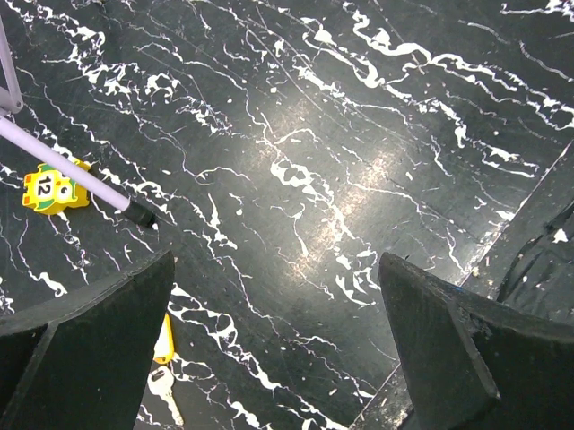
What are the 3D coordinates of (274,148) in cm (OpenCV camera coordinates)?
(-0.6, -7.0, 35.6)

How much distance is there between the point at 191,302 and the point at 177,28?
0.323m

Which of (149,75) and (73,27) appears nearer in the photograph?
(149,75)

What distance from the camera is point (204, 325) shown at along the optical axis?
12.88 inches

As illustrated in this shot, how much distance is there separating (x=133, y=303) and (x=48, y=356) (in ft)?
0.126

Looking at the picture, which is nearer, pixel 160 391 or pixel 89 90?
pixel 160 391

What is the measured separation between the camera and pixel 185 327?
0.330m

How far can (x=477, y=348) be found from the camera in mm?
73

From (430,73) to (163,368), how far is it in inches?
15.00

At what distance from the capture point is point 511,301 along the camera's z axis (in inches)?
11.28

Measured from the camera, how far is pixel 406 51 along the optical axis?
35.3 cm

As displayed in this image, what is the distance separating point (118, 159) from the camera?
1.279 feet

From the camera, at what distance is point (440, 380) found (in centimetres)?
9.1

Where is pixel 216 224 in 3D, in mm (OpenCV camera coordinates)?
(-63, 6, 349)

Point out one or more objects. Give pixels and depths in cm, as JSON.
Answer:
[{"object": "yellow block", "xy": [54, 191], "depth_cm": 37.5}]

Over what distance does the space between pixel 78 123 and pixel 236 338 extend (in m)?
0.314

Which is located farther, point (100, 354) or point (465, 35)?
point (465, 35)

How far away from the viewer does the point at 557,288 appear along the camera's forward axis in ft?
0.925
